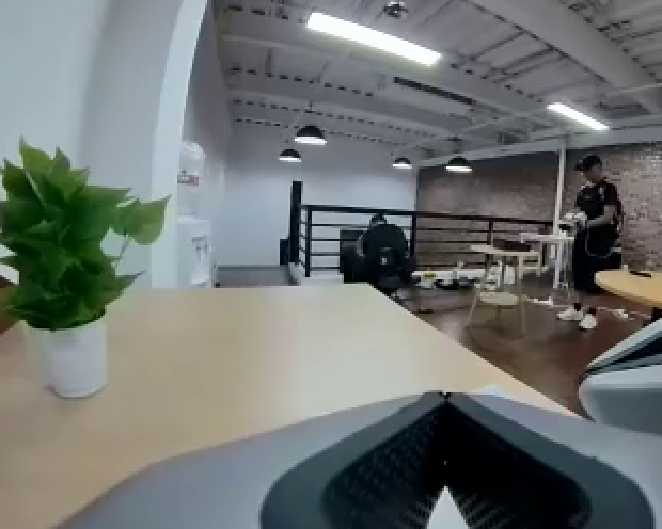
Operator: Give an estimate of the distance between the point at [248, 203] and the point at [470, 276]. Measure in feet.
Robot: Somewhere around 12.6 feet.
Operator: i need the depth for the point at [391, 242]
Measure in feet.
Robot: Approximately 10.0 feet.
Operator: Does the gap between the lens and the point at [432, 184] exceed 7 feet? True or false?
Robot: True
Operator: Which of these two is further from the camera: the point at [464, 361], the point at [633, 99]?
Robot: It's the point at [633, 99].
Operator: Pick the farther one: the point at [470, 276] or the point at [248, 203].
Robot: The point at [248, 203], I'd say.
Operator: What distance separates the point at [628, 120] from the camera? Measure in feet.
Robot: It's 9.7 feet away.
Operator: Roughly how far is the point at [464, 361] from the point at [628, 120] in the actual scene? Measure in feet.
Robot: Close to 16.8 feet.
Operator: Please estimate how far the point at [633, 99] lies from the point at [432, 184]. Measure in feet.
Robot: The distance is about 11.4 feet.
